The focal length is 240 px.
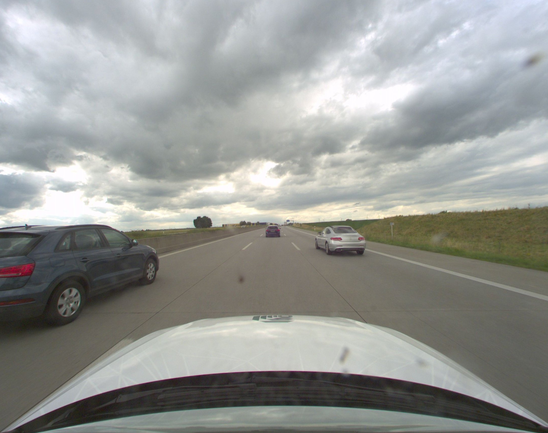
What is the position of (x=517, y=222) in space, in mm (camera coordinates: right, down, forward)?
(28702, 733, 29523)

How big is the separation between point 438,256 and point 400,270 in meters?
4.55

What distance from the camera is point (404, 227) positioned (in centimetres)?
5009

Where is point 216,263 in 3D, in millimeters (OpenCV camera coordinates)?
(-2322, 1877, 9743)

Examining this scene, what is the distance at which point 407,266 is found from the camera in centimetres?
853

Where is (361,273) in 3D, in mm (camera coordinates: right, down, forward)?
(2594, 1684, 7312)

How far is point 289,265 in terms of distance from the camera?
8896mm

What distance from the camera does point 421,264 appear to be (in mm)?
8835

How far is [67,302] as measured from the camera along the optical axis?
3777mm

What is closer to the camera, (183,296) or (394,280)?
(183,296)

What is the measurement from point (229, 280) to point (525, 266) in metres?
9.53

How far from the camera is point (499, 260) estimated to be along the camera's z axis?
9.25m

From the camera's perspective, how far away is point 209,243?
20866 millimetres

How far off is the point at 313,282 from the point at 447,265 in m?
5.34

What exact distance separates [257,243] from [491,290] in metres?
16.1

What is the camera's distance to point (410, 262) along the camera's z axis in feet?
30.8

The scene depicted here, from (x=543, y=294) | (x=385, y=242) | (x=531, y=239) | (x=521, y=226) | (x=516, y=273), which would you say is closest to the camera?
(x=543, y=294)

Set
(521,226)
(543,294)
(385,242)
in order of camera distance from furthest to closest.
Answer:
(521,226)
(385,242)
(543,294)

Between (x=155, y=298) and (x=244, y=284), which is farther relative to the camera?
(x=244, y=284)

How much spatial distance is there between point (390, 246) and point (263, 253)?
8500mm

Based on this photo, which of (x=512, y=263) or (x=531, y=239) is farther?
(x=531, y=239)

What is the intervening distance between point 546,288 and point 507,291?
3.54 ft

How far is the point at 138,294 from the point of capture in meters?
5.43
